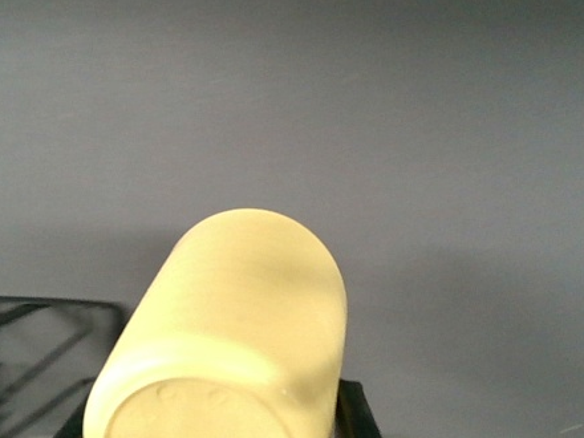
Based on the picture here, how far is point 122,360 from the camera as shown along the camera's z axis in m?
0.11

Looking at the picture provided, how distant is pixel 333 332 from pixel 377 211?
0.19 metres

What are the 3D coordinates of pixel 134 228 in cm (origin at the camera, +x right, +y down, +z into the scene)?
(-11.0, 0.7, 35.1)

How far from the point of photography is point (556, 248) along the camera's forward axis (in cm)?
30.7

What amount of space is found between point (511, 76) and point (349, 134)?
0.10 m

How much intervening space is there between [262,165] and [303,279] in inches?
7.55

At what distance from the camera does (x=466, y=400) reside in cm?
32.6

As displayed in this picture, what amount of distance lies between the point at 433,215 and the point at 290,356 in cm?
22.2

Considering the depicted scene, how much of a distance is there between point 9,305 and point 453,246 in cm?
32.3

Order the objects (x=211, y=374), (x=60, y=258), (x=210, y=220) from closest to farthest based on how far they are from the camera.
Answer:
(x=211, y=374), (x=210, y=220), (x=60, y=258)

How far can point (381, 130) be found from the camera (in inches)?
12.45

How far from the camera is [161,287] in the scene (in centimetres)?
13.8

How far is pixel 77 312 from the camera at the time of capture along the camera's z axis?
0.37 metres

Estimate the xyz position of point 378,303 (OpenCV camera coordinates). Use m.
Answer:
(0.054, 0.053, 0.328)

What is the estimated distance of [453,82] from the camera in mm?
306

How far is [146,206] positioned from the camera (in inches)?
13.70

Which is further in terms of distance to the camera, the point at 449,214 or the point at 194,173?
the point at 194,173

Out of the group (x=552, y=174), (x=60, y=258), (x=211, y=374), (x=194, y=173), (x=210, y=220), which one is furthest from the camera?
(x=60, y=258)

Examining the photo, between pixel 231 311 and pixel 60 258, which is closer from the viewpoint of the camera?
pixel 231 311

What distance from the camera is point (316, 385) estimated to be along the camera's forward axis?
11.7 centimetres

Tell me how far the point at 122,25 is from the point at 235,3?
0.08 meters

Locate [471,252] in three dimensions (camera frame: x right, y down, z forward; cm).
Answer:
(10.7, 2.0, 31.5)
